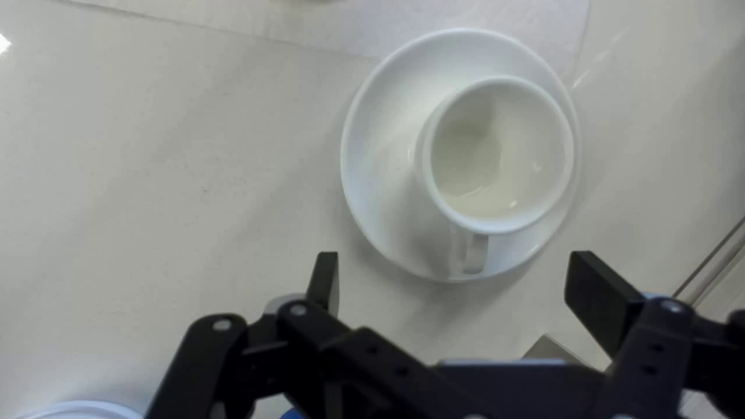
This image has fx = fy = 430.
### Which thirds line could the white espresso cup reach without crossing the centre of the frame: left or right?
right

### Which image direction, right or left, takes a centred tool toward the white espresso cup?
right

